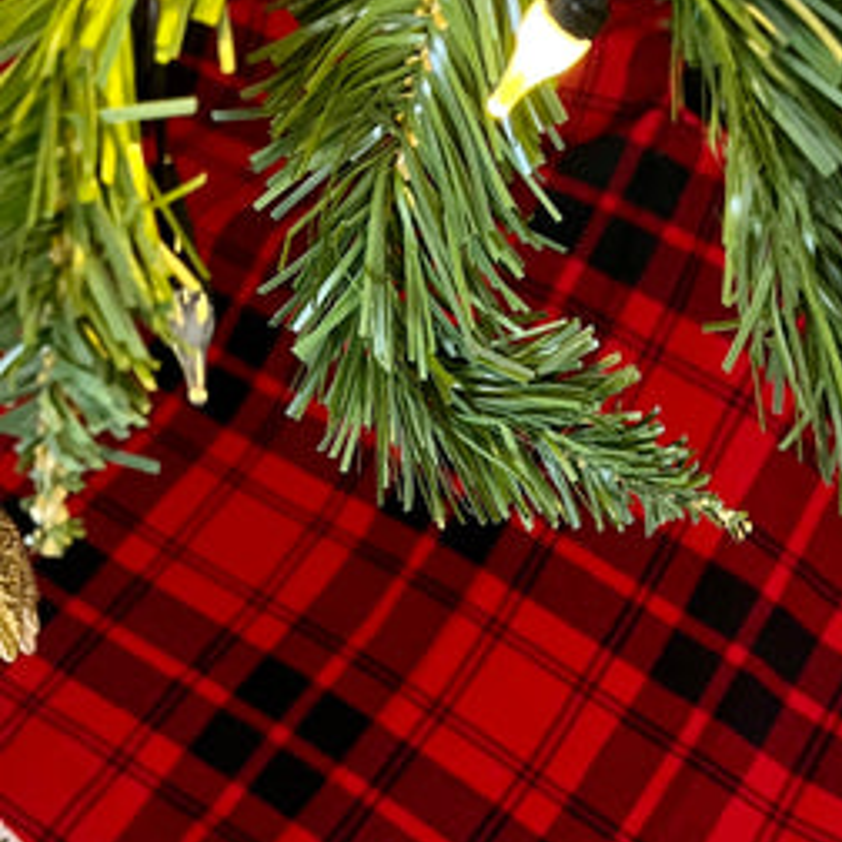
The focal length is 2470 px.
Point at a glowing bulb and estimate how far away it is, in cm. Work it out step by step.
Location: (536, 58)
Opposite edges: (492, 115), (559, 25)
Apparent span = √((559 − 492)² + (115 − 25)²) = 112 px
Real span ≈ 2.2 cm
Depth = focal length × real span ÷ apparent span = 2470 × 2.2 ÷ 112 = 48.5 cm
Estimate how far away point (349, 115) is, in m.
0.54
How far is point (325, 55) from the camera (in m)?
0.54
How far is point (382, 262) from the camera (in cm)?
54.6
